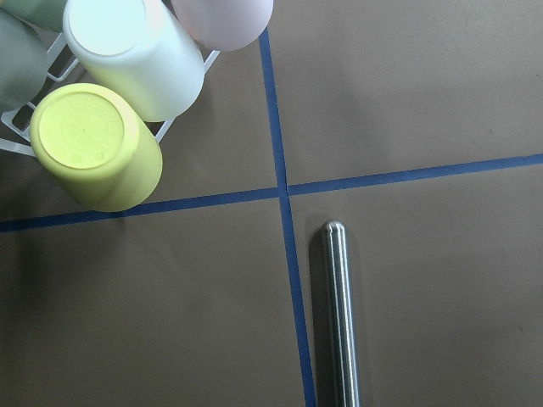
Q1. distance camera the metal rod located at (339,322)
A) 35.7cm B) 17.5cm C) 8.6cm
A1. A

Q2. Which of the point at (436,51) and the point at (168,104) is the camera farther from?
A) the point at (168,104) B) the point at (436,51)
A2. B

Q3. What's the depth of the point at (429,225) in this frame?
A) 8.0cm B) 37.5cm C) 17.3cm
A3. B

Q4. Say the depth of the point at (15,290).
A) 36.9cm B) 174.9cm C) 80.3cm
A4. A

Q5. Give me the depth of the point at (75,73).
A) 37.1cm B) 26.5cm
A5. A

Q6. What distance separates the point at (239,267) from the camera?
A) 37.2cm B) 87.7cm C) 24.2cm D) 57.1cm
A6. A

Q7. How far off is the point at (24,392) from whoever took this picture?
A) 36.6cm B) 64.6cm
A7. A

